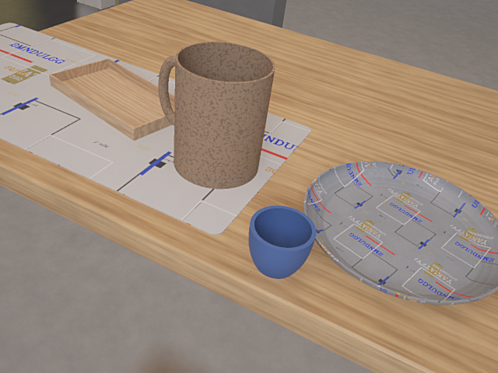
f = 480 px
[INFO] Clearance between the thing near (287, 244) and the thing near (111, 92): 18.7cm
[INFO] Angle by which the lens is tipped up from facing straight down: 53°
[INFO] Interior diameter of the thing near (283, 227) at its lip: 4.4cm
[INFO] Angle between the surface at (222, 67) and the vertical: 0°
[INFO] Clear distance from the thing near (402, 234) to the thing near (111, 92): 17.7cm
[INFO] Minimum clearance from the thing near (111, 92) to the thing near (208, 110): 2.1cm
